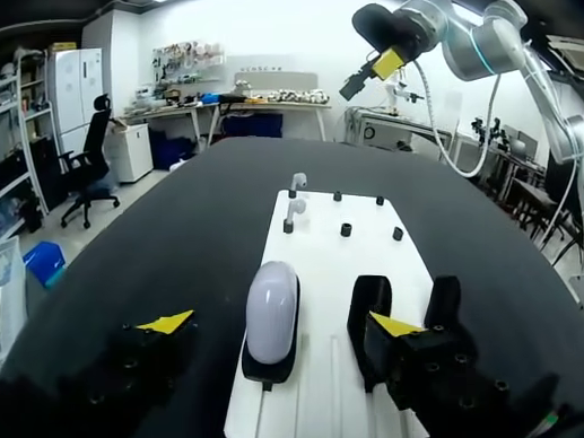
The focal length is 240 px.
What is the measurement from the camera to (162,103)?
2540 millimetres

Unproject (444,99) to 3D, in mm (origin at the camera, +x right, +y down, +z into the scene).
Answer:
(1952, -1536, 2308)

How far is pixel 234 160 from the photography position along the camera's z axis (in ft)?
1.558

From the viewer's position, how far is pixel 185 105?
2.448 m

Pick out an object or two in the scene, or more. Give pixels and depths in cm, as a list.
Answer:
- case [271, 306]: 10.2 cm

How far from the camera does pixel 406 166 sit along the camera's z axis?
1.694ft

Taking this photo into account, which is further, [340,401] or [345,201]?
[345,201]

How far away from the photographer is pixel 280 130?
2798mm

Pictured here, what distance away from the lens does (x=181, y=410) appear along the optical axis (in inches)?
3.78

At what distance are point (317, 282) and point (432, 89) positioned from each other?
10.552 ft

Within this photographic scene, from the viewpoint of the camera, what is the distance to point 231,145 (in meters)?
0.597

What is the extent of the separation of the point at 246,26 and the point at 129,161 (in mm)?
2213

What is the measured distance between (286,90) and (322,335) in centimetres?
291.8

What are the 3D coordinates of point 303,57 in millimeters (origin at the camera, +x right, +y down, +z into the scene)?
(155, -2015, 2464)

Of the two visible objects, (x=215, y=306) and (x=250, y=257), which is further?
(x=250, y=257)

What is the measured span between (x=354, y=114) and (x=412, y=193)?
226.0cm

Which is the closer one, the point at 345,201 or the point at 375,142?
the point at 345,201

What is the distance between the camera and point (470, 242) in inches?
10.24
